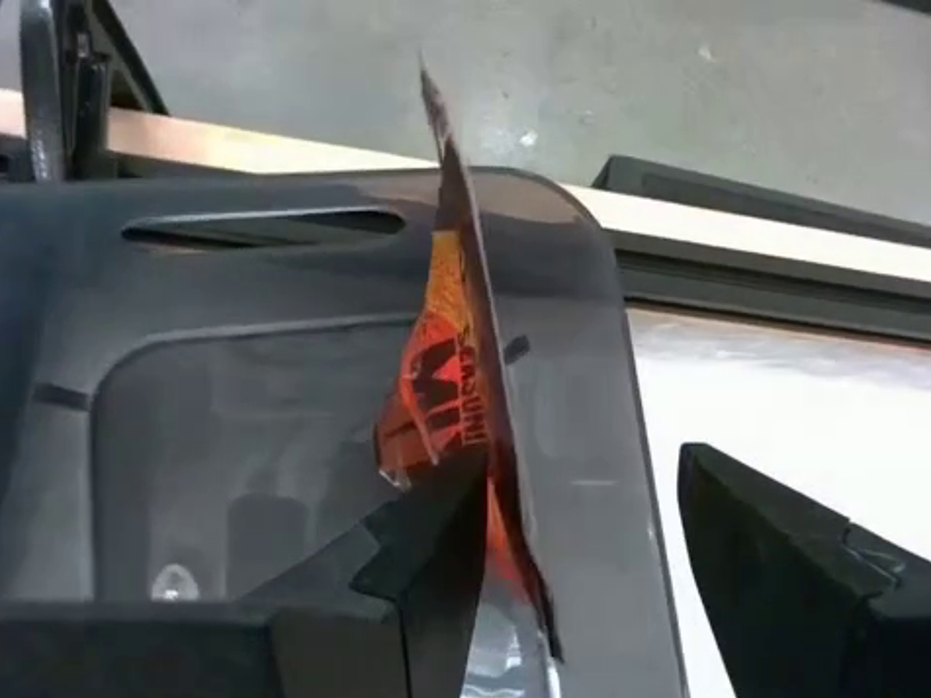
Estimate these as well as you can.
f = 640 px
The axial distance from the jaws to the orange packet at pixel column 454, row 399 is 22 millimeters.
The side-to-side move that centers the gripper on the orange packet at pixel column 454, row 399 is 25 millimeters left.
